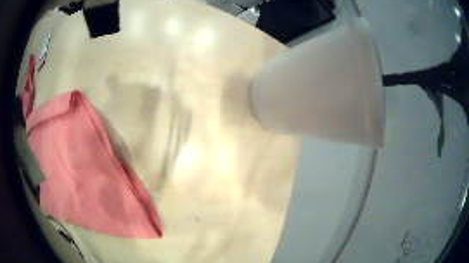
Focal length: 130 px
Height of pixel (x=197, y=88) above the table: 0.0 cm
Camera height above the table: 21.7 cm
